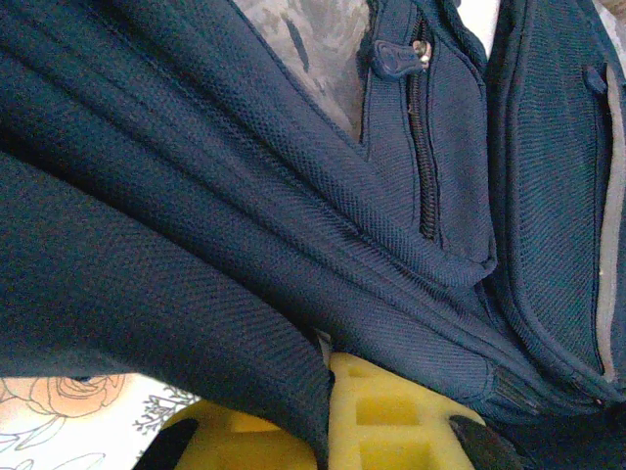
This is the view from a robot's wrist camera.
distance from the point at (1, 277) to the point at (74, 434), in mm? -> Roughly 101 mm.
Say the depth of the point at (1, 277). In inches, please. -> Depth: 2.1 in.
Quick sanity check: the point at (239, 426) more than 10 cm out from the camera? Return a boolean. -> False
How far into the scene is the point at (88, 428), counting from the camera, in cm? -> Approximately 12.8 cm.
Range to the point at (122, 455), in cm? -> Close to 13.3 cm.
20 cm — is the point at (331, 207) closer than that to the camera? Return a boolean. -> True
